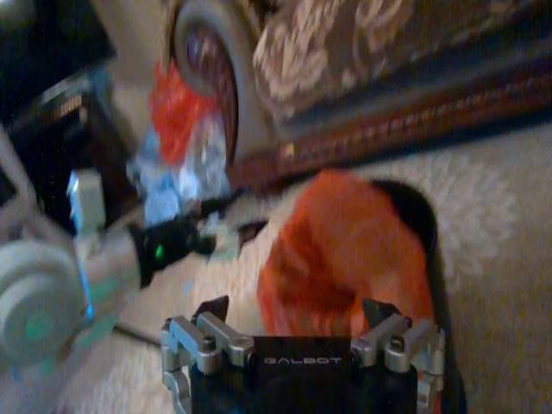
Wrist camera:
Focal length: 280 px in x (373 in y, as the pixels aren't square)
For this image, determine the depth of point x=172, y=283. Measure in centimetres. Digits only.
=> 103.1
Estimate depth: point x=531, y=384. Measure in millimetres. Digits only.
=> 407
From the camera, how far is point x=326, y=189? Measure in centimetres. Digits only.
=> 38.4
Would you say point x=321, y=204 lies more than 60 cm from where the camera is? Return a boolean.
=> False
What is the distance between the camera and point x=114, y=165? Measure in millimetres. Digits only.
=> 1986
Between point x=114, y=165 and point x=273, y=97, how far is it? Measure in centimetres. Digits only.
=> 163.1
